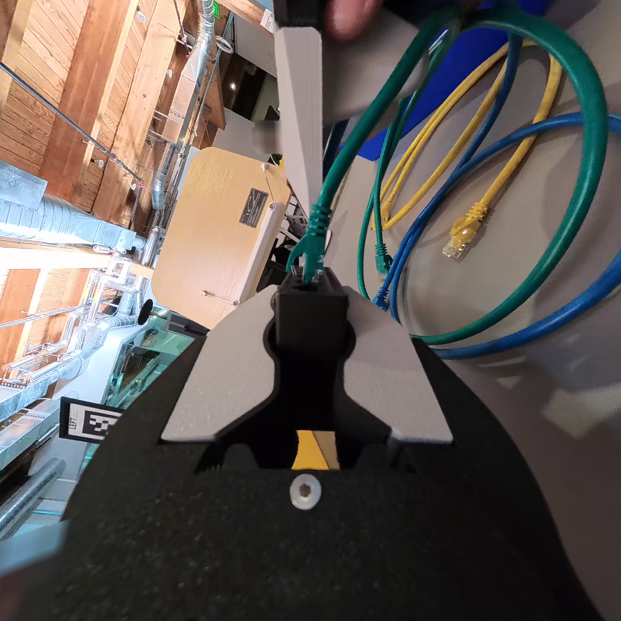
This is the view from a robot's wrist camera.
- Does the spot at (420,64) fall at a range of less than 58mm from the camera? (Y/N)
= N
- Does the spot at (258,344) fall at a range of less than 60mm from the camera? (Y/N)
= N
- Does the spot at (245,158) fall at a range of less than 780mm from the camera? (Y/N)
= Y
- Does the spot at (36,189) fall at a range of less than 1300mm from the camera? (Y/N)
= N
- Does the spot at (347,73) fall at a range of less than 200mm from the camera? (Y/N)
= Y
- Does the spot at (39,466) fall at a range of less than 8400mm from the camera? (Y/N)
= Y
